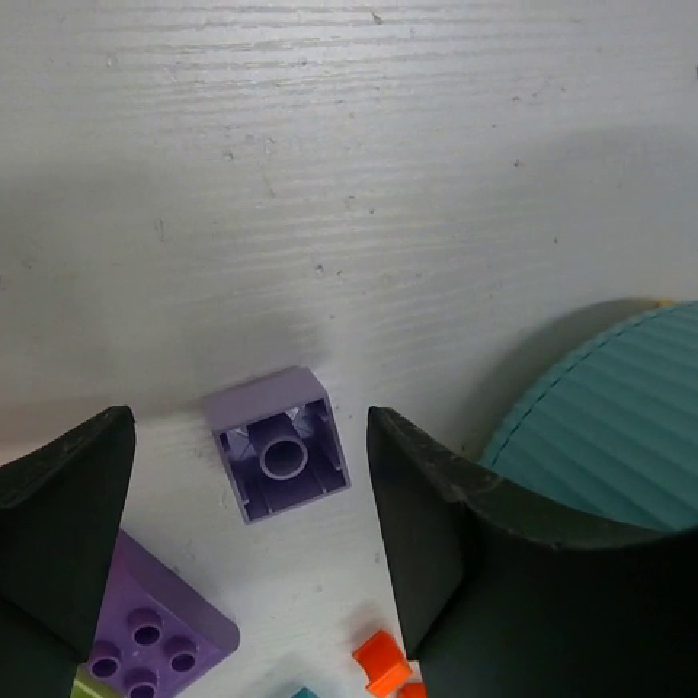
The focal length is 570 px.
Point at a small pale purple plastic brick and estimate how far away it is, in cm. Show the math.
Pixel: (272, 425)
Opposite edges: (257, 380), (301, 503)
Apparent size = sqrt((301 - 257)**2 + (503 - 380)**2) = 131 px
Physical size ~ 3.7 cm
Distance from the camera = focal length * physical size / apparent size = 570 * 3.7 / 131 = 16.1 cm
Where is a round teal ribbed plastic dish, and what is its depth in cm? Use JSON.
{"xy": [618, 435], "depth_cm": 13.6}
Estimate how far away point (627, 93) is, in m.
0.16
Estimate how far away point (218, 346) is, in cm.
16.2
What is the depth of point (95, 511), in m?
0.12
